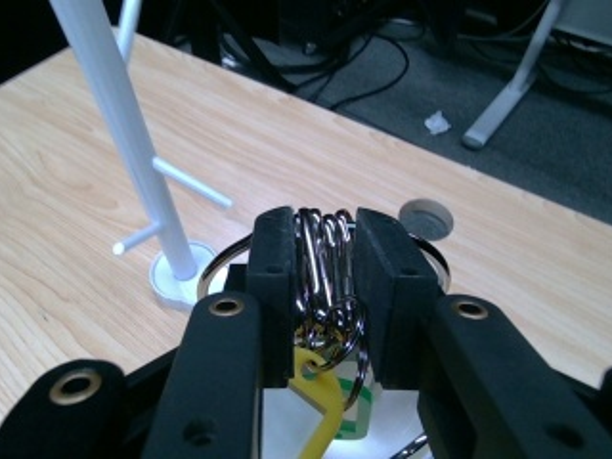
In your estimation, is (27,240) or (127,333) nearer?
(127,333)

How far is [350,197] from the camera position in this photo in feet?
1.324

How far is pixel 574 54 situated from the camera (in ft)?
5.453

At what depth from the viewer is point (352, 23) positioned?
161.8cm

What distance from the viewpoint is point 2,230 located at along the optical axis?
0.384 meters

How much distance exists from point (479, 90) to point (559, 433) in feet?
5.565

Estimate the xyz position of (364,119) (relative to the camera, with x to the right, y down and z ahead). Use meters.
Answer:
(0.203, -0.385, 1.462)

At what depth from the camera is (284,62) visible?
1659mm

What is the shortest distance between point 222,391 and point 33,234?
410 mm

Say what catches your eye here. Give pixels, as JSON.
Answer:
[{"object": "yellow tag", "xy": [318, 381]}]

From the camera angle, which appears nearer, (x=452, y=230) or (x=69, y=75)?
(x=452, y=230)

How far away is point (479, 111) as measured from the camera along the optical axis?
4.830ft

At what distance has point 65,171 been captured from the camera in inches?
16.91

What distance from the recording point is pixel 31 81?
1.730 ft

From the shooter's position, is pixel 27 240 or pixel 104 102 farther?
pixel 27 240

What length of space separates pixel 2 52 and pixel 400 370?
0.964m

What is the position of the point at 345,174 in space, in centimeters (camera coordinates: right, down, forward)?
(3.9, -5.5, 42.3)

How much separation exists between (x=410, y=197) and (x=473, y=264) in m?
0.087
